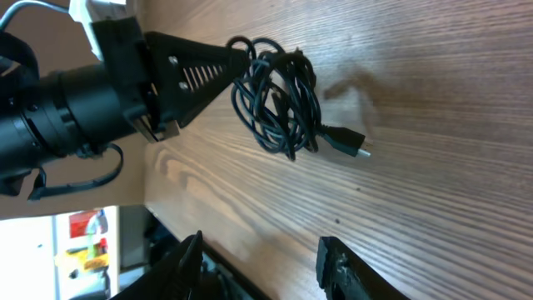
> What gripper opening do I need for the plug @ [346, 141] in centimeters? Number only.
2.1
